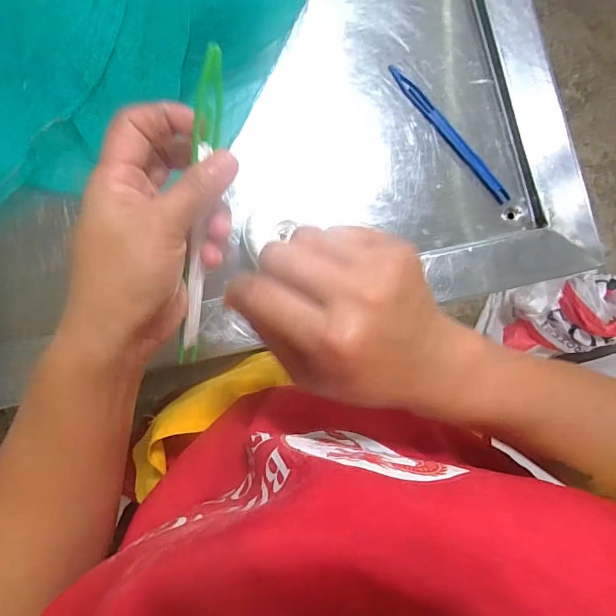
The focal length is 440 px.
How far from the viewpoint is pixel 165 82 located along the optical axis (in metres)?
0.401

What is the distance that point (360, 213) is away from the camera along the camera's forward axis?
0.455 metres

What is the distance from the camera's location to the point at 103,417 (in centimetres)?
23.5

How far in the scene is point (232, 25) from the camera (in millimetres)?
404

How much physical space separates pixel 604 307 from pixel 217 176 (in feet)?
3.456

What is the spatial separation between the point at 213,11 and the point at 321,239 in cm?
30.9

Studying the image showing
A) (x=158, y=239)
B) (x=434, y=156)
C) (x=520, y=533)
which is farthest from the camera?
(x=434, y=156)

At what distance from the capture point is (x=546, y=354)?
112.0cm

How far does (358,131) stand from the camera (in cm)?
46.2

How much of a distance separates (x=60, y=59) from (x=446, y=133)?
367mm

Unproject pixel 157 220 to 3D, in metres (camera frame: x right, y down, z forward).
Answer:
(-0.072, -0.042, 0.211)

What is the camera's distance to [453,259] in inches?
17.15

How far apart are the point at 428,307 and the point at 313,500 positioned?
0.343 ft

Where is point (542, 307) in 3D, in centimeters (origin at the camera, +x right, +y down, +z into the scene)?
(57.1, -0.2, 108.0)

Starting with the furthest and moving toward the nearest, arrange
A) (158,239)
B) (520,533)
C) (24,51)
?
1. (24,51)
2. (158,239)
3. (520,533)

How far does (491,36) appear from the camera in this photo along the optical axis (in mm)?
470

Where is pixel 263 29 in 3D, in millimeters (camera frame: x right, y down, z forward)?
(-42, -264, 421)

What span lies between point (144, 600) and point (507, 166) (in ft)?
1.574

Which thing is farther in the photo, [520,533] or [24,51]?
[24,51]

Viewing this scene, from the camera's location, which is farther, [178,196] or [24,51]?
[24,51]

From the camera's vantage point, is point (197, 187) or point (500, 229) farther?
point (500, 229)

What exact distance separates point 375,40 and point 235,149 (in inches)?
7.41

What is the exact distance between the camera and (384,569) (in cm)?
13.5
